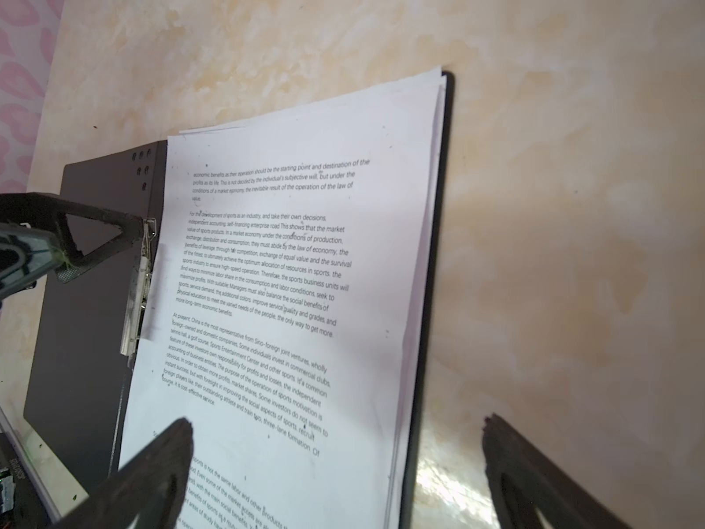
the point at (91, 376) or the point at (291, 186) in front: the point at (291, 186)
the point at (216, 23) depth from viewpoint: 0.24 metres
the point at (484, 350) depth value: 0.12 metres
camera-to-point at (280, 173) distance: 0.18 metres
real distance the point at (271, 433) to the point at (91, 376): 0.24 metres
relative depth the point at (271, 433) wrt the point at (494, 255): 0.04 metres
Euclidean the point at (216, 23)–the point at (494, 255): 0.28 metres
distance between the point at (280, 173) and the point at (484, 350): 0.14 metres
